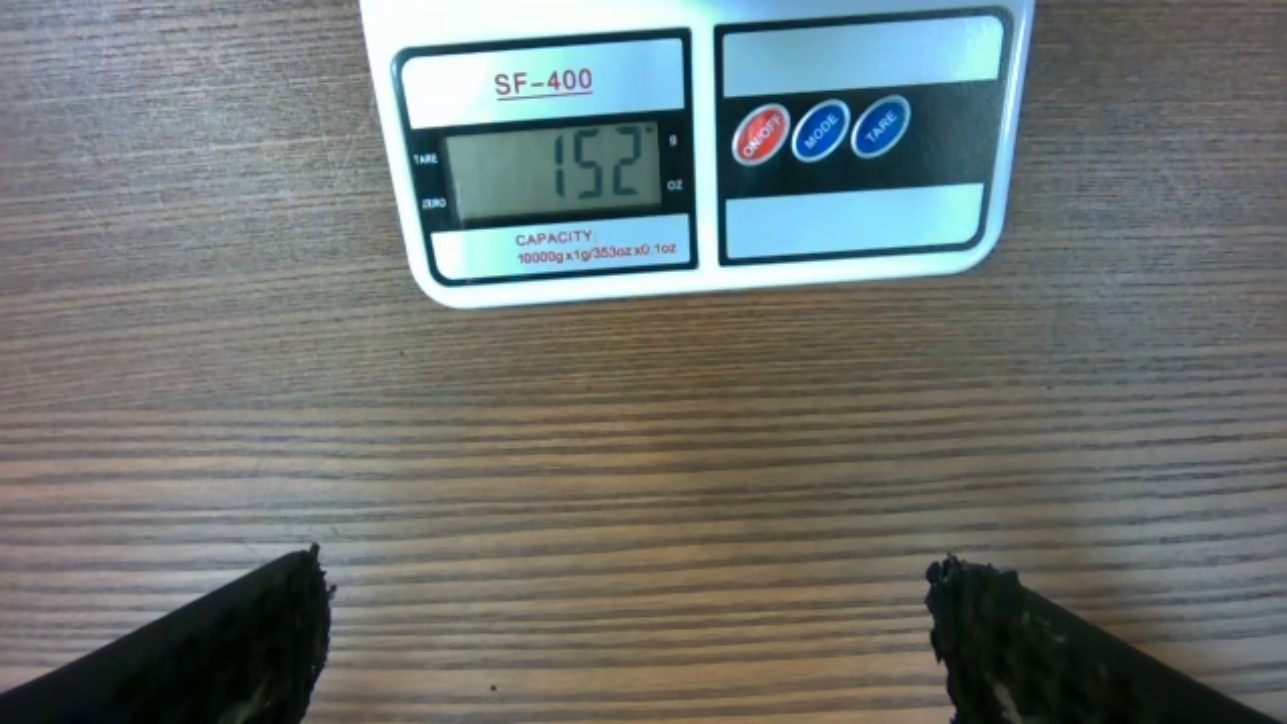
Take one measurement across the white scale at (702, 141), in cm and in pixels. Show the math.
Actual size ≈ 15.2 cm
Edge pixels: (387, 154), (1014, 154)
Size in the image = 1014 − 387 = 627 px
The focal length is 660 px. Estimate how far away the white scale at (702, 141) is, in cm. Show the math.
Distance = focal length × actual size / size in the image = 660 × 15.2 / 627 = 16.0 cm
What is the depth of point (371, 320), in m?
0.186
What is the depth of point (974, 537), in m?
0.208
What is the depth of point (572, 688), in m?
0.222
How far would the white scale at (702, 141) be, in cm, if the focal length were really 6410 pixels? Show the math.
Distance = focal length × actual size / size in the image = 6410 × 15.2 / 627 = 155.4 cm
